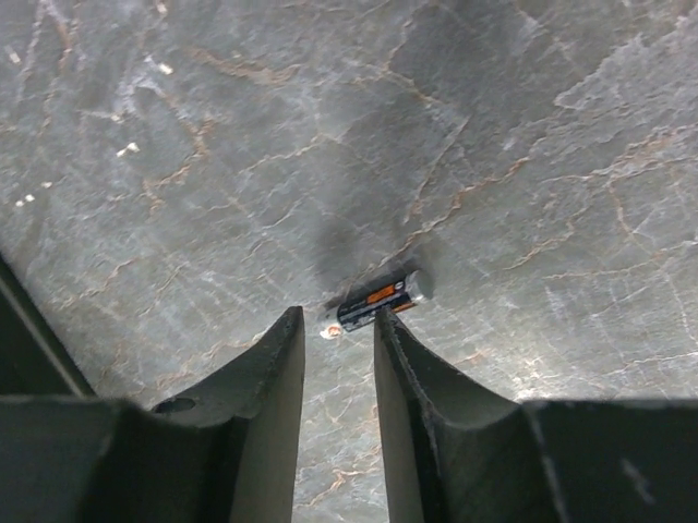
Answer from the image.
Is point (467, 72) or is point (43, 40) the farther one from the camera?
Answer:
point (43, 40)
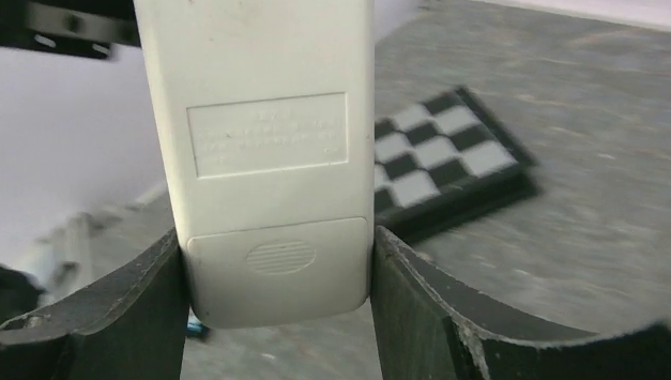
Is point (451, 337) or is point (423, 163) the farther one from the camera?
Answer:
point (423, 163)
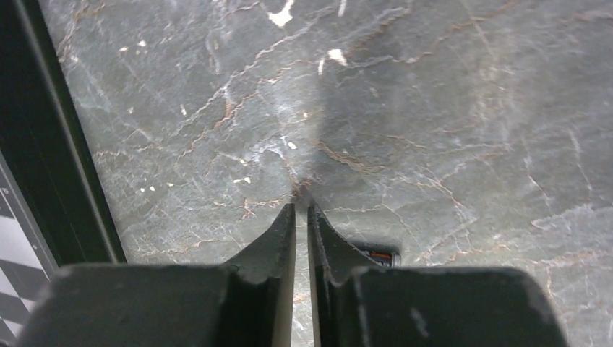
Is point (470, 163) or is point (270, 330) the farther one from the camera?
Answer:
point (470, 163)
